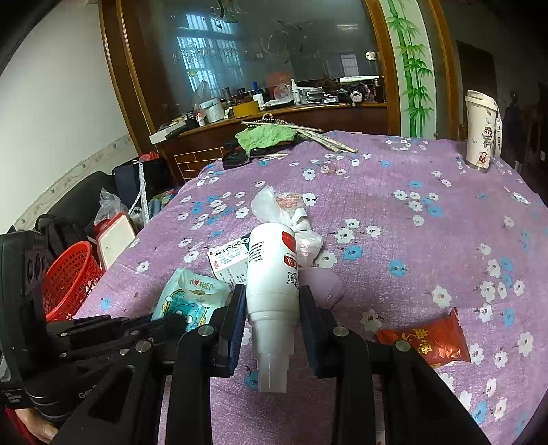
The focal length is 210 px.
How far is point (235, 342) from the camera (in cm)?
7.7
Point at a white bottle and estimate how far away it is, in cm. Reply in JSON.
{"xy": [273, 278], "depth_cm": 10.7}
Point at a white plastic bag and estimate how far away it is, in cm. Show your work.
Location: (269, 206)
Opposite edges: (263, 188), (319, 250)
Size in the image = √((319 - 263)² + (250 - 188)²) = 84 px
Actual size ≈ 8.8 cm
Distance = focal length × actual size / size in the image = 210 × 8.8 / 84 = 22.0 cm
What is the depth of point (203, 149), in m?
0.923
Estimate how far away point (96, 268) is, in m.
0.306
